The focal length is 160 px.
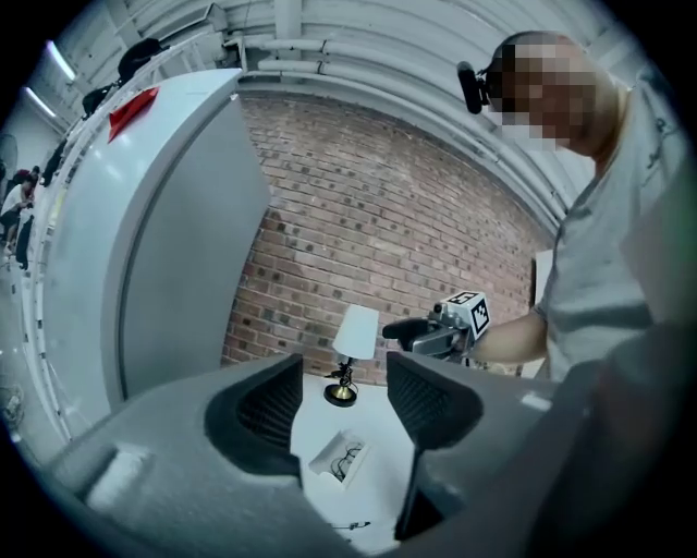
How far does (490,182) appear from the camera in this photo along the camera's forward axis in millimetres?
1073

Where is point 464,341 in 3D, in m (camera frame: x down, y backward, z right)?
(0.110, -0.231, 0.194)

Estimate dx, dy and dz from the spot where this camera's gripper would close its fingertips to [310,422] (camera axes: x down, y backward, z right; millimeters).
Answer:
(390, -284, -122)

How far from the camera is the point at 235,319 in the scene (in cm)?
67.5

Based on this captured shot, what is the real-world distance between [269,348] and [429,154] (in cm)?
158.1

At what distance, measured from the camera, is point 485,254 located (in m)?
0.953

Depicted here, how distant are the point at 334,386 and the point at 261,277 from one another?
581 millimetres

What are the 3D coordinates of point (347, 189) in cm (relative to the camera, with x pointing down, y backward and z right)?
(-46.9, -82.3, -0.3)

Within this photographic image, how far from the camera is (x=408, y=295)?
82.2 centimetres

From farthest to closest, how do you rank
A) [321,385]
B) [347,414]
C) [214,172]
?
[321,385]
[347,414]
[214,172]

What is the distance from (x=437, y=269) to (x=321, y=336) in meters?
0.716

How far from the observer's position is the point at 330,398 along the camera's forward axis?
529 millimetres

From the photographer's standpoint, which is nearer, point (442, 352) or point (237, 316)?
point (442, 352)

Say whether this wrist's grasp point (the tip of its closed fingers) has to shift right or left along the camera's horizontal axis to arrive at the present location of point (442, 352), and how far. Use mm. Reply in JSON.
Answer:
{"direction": "right", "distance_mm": 129}

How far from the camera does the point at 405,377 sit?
0.075 m

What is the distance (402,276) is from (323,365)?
591 mm

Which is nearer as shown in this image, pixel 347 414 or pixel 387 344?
pixel 347 414

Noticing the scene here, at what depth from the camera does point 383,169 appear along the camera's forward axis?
0.874 m

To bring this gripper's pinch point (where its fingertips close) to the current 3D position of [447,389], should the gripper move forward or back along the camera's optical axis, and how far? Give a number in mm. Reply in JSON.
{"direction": "back", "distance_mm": 62}

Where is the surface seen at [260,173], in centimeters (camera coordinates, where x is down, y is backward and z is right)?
(-37.4, -50.1, -32.0)

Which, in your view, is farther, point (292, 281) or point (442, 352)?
point (292, 281)

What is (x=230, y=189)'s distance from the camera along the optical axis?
37.5 centimetres

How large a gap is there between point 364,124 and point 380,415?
1623 millimetres

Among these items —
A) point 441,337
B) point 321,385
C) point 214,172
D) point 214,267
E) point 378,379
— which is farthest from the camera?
point 378,379

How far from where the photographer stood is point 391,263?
0.822 meters

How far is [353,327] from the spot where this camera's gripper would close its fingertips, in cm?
46.7

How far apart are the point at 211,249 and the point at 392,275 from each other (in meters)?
0.753
